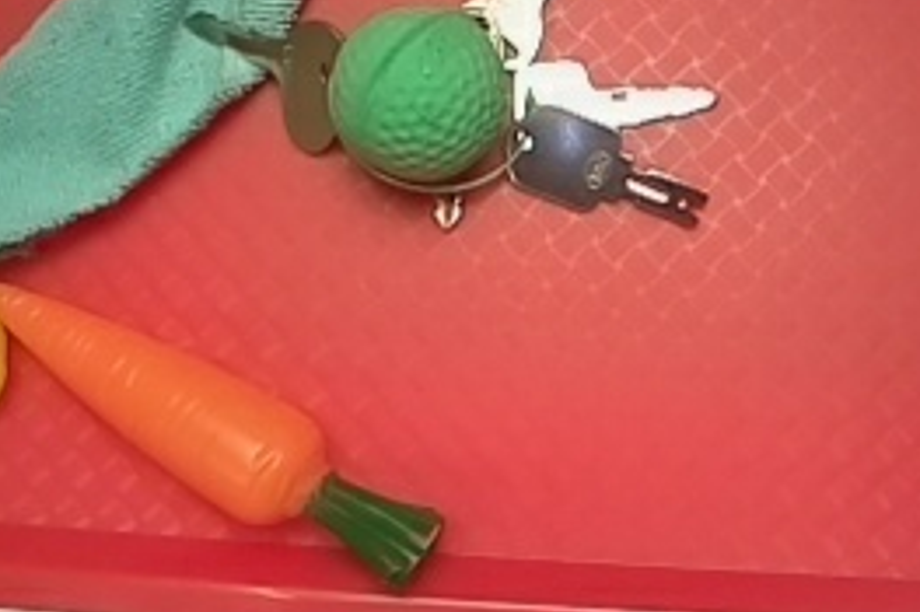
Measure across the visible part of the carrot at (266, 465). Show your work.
Real span ≈ 12.5 cm
Edge pixels: (23, 287), (413, 573)
Span in the image = √((413 - 23)² + (573 - 287)²) = 484 px
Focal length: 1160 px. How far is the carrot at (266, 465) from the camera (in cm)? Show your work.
Depth = focal length · real span / span in the image = 1160 · 12.5 / 484 = 30.0 cm
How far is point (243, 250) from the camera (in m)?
0.299
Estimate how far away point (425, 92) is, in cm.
26.0
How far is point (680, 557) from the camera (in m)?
0.287
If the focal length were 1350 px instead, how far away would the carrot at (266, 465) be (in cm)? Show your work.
Depth = focal length · real span / span in the image = 1350 · 12.5 / 484 = 34.9 cm
